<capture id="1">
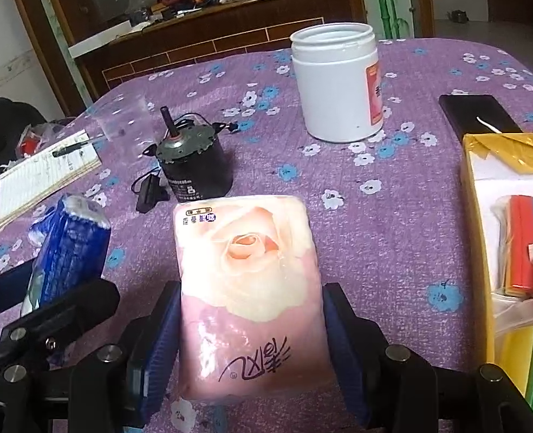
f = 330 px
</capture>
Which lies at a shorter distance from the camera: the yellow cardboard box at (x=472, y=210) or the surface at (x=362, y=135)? The yellow cardboard box at (x=472, y=210).
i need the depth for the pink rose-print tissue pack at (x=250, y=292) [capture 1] 104 mm.
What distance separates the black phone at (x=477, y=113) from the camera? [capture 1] 299 mm.
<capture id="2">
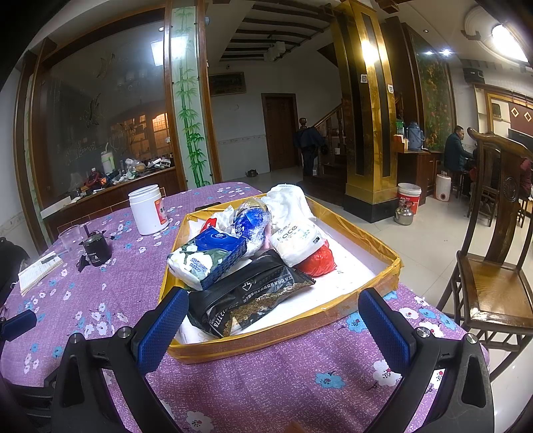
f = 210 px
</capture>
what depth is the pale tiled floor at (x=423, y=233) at 1657 mm.
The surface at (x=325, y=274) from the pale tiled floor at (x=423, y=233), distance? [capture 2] 2049 mm.
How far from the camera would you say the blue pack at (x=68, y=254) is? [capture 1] 110 mm.
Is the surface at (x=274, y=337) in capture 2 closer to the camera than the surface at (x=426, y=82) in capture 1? Yes.
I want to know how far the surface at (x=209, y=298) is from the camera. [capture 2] 156 mm.
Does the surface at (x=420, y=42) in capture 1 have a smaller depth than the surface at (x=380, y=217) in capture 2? Yes.
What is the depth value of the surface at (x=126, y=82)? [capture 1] 704 mm.
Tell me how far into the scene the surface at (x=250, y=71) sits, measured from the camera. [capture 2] 3773 mm.
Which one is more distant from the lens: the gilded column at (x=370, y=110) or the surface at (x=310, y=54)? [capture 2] The surface at (x=310, y=54).
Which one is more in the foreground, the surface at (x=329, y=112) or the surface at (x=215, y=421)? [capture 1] The surface at (x=215, y=421).
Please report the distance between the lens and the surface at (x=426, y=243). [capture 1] 206 mm.
